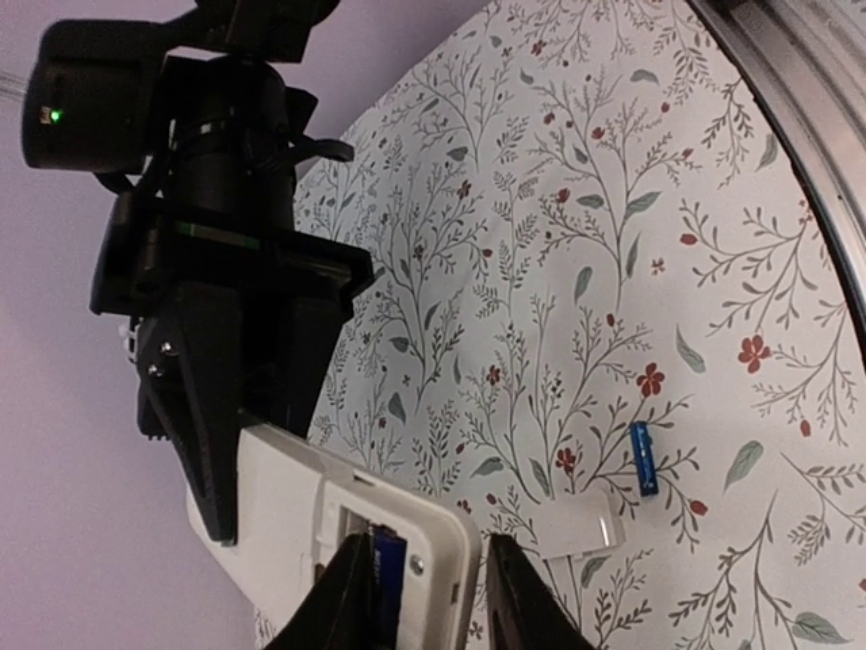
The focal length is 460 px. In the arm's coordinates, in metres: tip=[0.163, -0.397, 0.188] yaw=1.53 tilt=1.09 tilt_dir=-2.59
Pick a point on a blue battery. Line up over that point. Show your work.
Blue battery: at (642, 443)
Going straight down, the gripper lands at: (681, 506)
Offset right in the image ≈ -0.018 m
Offset up in the image ≈ 0.037 m
Image right, in the arm's axes = (cos(yaw), sin(yaw)) = (cos(1.53), sin(1.53)) = (0.041, 0.999)
Image up, in the arm's axes = (-sin(yaw), cos(yaw)) = (-0.999, 0.041)
Move = offset right · image right + offset up · image up = -0.018 · (0.041, 0.999) + 0.037 · (-0.999, 0.041) = (-0.038, -0.016) m
New position = tip + move = (0.163, -0.397) + (-0.038, -0.016) = (0.125, -0.413) m
Length of the move = √((-0.038)² + (-0.016)²) = 0.041 m
Lined up already (within 0.02 m)? 0.041 ≥ 0.02, so no
